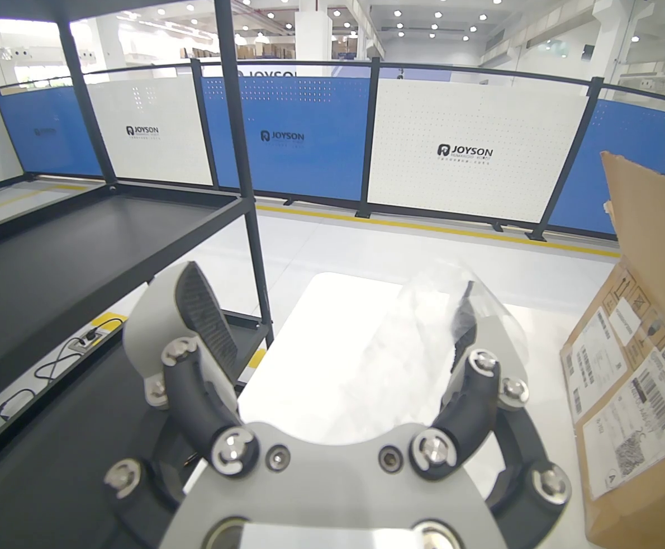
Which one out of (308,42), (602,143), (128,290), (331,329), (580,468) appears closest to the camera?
(580,468)

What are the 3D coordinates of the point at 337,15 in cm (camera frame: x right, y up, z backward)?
(7.8, 437.3, -424.7)

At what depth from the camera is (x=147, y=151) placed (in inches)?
99.94

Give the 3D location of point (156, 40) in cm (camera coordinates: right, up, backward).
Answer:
(-271.4, 359.5, -380.2)

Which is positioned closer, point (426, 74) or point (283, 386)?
point (283, 386)

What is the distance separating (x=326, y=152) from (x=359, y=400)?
225.9cm

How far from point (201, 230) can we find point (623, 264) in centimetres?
52.1

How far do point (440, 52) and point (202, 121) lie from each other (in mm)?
4467

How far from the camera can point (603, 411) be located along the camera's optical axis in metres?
0.225

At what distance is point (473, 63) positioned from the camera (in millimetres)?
4377

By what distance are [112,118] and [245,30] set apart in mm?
3233

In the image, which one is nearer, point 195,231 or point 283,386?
point 283,386

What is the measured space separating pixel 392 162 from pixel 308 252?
1.054m

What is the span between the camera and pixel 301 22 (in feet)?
11.251

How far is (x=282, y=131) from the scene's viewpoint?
7.272 feet

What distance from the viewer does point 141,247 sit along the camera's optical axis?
399mm

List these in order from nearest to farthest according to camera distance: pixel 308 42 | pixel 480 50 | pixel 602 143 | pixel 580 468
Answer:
pixel 580 468 → pixel 602 143 → pixel 308 42 → pixel 480 50

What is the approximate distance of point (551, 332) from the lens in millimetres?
392

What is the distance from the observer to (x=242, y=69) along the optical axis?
6.655 ft

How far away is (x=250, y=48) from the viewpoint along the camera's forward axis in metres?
3.932

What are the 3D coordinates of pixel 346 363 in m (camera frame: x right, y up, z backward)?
(0.019, -0.114, -0.343)

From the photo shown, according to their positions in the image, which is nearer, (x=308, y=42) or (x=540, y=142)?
(x=540, y=142)

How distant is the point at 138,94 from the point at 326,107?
1.750m
